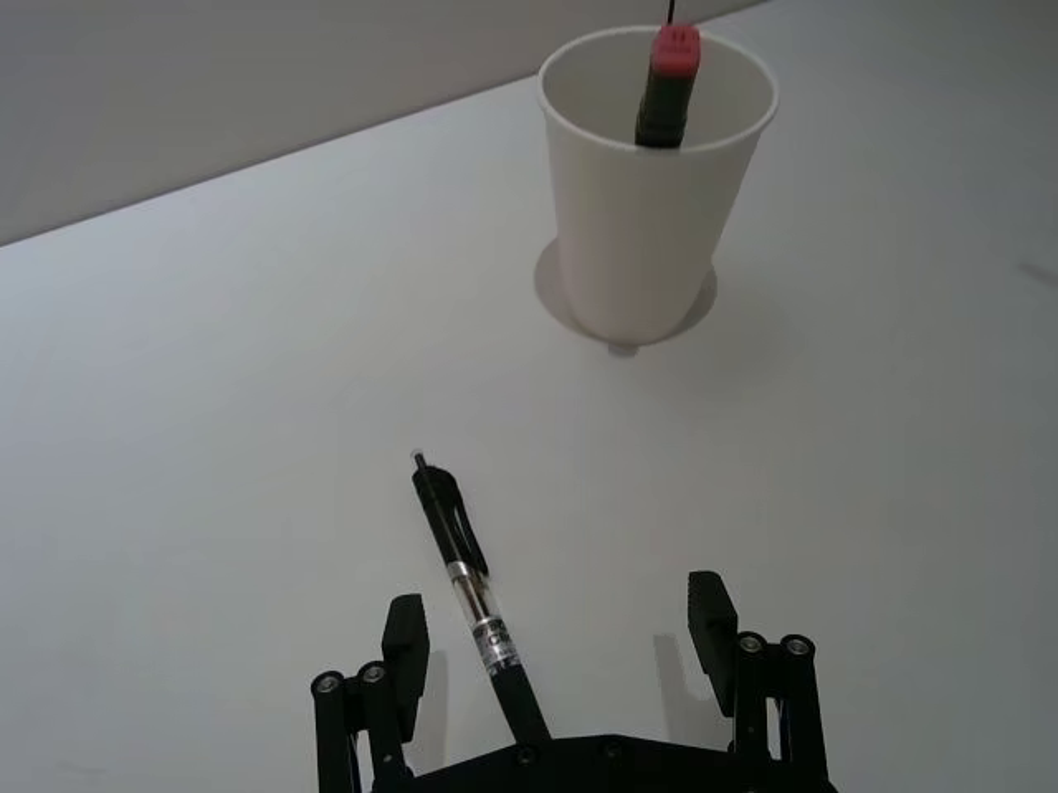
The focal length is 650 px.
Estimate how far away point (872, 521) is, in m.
0.26
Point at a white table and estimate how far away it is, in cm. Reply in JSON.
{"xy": [200, 365], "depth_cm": 29.3}
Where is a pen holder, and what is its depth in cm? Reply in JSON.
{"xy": [657, 189], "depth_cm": 22.6}
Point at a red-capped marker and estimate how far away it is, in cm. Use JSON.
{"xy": [670, 85], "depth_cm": 18.4}
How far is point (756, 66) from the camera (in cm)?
24.0
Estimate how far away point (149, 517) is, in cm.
24.7
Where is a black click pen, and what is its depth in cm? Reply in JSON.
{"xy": [471, 597], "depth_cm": 23.0}
